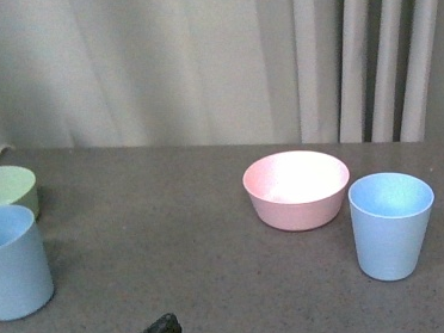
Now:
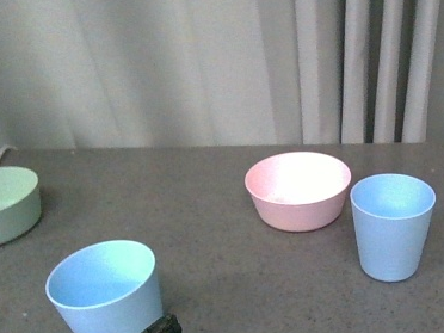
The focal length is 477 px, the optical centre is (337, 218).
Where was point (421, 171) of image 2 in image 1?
[420, 170]
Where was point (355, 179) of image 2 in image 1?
[353, 178]
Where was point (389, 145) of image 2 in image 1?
[388, 143]
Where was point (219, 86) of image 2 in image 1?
[217, 85]
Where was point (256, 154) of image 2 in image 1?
[254, 153]
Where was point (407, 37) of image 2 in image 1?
[405, 36]
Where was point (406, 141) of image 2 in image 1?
[404, 140]
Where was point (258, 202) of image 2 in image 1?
[256, 201]
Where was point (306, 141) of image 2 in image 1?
[304, 140]
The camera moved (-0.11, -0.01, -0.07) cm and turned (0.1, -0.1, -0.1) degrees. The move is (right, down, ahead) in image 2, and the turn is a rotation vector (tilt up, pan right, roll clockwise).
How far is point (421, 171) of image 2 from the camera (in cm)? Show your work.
Match in image 1: (420, 170)
Lens distortion: small
Corrected for the turn = (420, 170) rotated by (-0.1, 0.1, 0.1) degrees = (421, 171)
Parallax in x = 421 − 421 = 0 px, too small to triangulate
Depth by eye ≈ 65.0 cm
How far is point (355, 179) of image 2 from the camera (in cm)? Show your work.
Match in image 1: (353, 178)
Lens distortion: small
Corrected for the turn = (353, 178) rotated by (-0.1, 0.1, 0.1) degrees = (354, 179)
Parallax in x = 354 − 355 = -1 px, too small to triangulate
Depth by eye ≈ 62.8 cm
